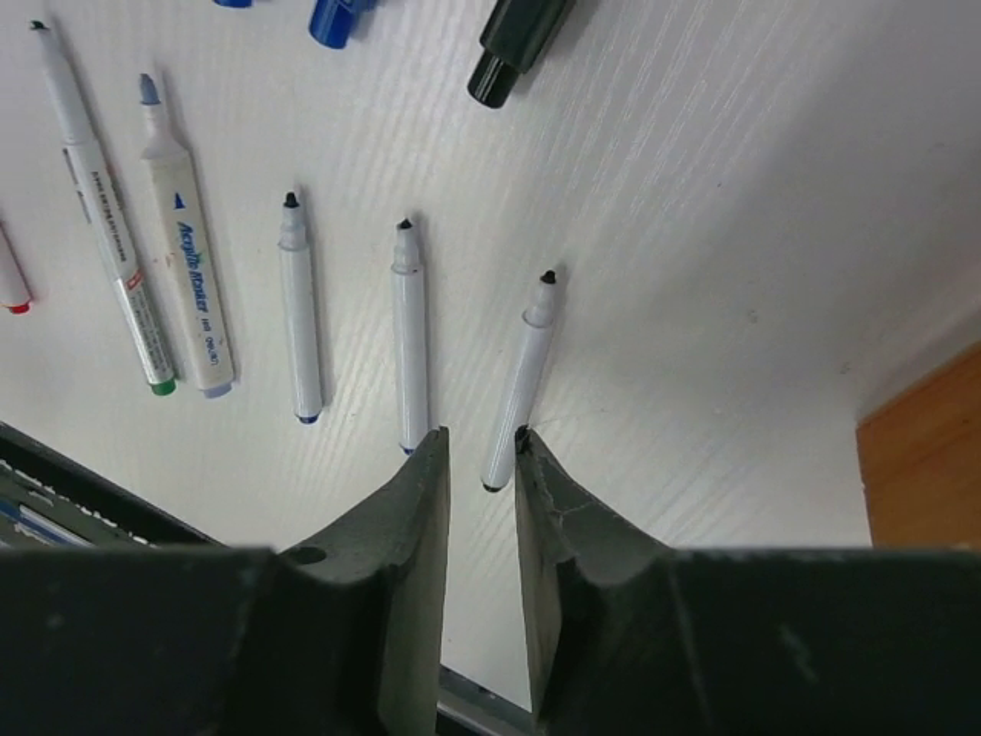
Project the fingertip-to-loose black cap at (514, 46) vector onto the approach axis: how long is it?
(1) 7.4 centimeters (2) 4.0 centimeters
2
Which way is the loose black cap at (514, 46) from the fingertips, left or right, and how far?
0.7 centimeters right
